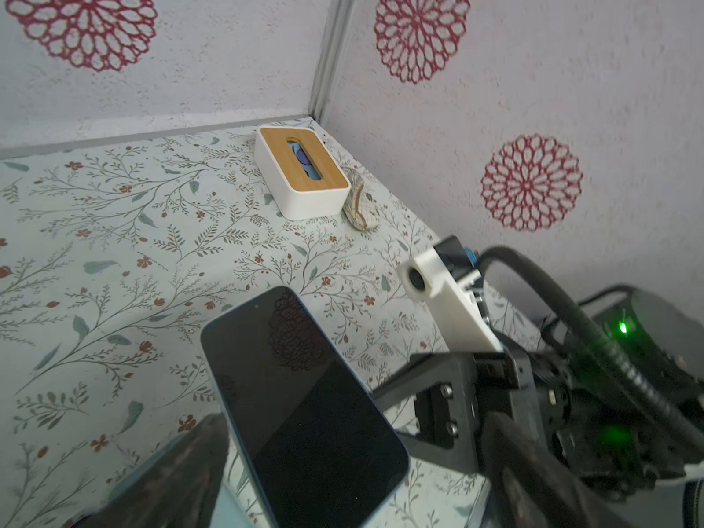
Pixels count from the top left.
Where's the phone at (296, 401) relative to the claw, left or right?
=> Left.
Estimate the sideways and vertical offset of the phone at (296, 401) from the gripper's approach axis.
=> Left: 3.4 centimetres and down: 6.1 centimetres.
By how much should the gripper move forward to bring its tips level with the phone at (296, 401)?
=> 6.2 centimetres.
